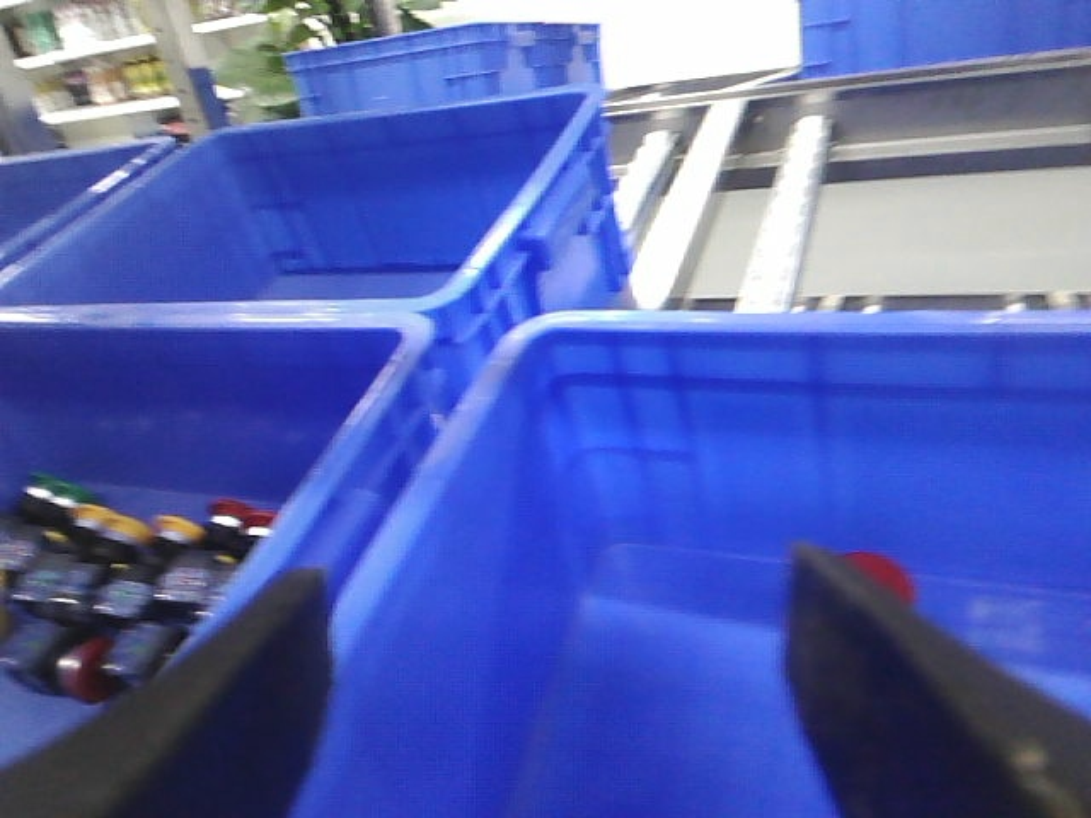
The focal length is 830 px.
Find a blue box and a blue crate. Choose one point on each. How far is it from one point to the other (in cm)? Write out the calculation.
Blue box: pixel (479, 60), depth ≈ 132.3 cm
Blue crate: pixel (558, 621), depth ≈ 43.1 cm
Gap across the image ≈ 65.1 cm
Depth gap = 132.3 − 43.1 = 89.2 cm
Distance = √(gap across the image² + depth gap²) = √(65.1² + 89.2²) = 110.4 cm
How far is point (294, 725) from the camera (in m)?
0.102
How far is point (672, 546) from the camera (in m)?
0.469
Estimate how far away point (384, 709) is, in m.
0.297
